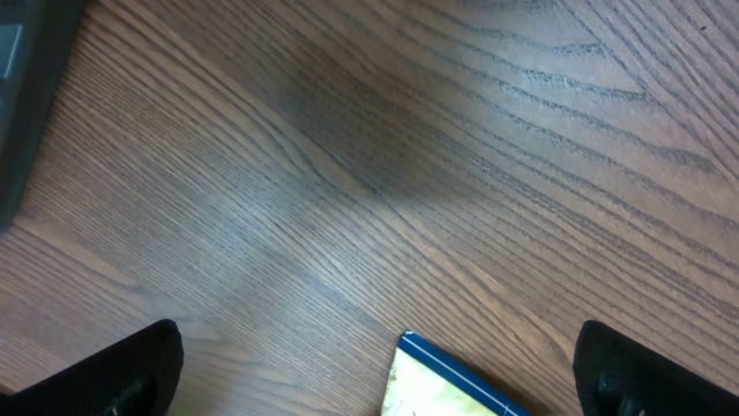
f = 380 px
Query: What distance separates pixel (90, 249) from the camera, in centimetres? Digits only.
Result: 24.8
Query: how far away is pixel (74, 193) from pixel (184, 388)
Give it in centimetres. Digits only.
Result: 17.2
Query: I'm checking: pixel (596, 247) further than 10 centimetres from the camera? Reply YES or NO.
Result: YES.
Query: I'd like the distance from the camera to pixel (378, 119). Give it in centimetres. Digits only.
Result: 19.1
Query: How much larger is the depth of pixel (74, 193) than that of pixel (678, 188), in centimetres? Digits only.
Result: 4.2
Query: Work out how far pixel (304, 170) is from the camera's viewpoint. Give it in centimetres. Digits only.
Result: 20.7
